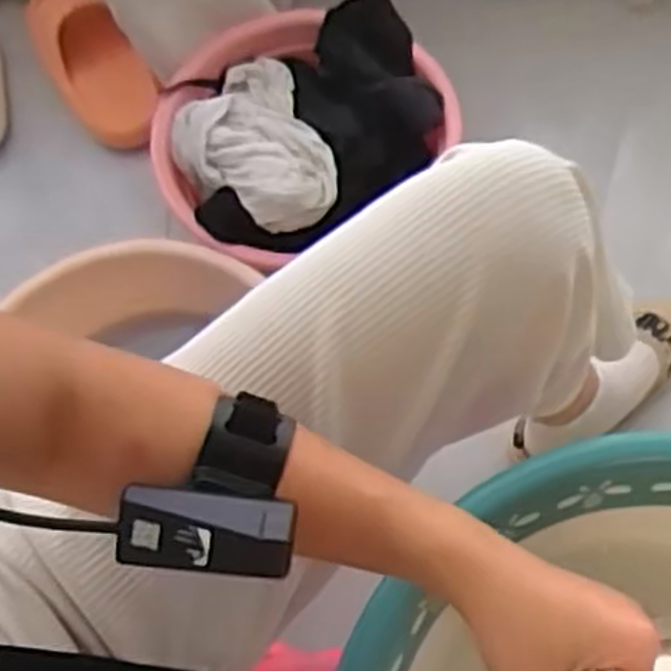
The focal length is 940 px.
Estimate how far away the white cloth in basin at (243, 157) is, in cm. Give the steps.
Edge pixels: (228, 70), (309, 228)
Physical size ≈ 17.2 cm
Size in pixels = √((309 - 228)² + (228 - 70)²) = 178 px
Depth = focal length × physical size / size in pixels = 940 × 17.2 / 178 = 90.8 cm
